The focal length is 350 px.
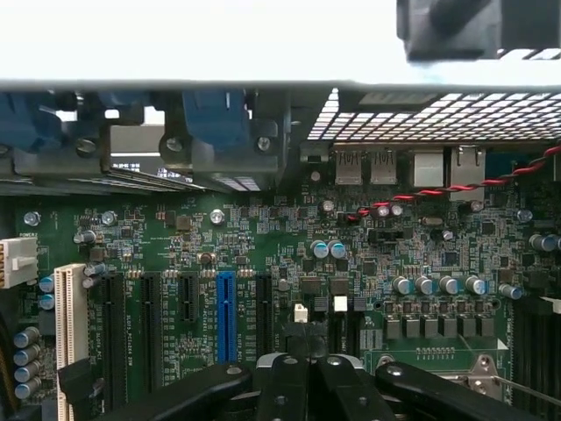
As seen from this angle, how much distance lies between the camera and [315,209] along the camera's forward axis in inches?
7.45

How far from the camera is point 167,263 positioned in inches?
7.42

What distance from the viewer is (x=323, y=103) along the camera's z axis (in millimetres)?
94

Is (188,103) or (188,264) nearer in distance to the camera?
(188,103)

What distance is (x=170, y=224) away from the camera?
0.187 metres

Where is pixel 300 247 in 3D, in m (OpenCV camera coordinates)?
(0.011, 0.018, 0.189)

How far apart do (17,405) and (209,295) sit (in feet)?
0.392

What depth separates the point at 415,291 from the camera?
0.627ft

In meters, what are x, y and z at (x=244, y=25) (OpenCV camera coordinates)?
(-0.004, -0.021, 0.038)

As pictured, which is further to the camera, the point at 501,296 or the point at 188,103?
the point at 501,296

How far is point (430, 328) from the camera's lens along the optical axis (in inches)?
7.31

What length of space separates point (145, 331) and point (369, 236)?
13.0cm

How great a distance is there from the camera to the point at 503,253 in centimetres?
19.2

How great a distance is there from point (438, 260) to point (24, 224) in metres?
0.229

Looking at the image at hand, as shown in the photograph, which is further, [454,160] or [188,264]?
[188,264]

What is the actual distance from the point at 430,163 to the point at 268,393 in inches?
5.04

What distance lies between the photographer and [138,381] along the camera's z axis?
0.189m
